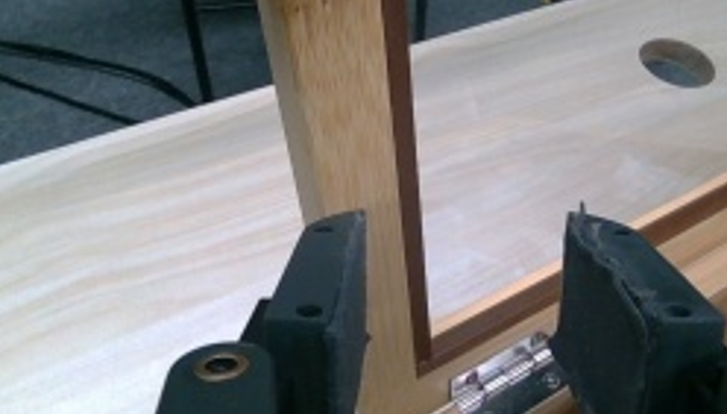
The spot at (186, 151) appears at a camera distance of 33 cm.
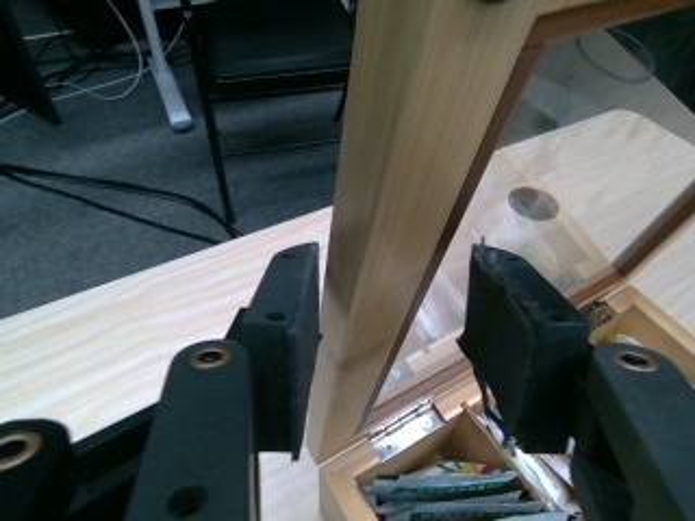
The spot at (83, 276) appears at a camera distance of 116 cm.
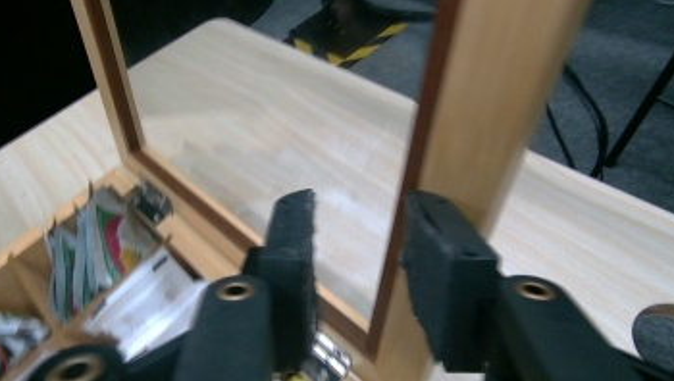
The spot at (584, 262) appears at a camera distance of 27 cm.
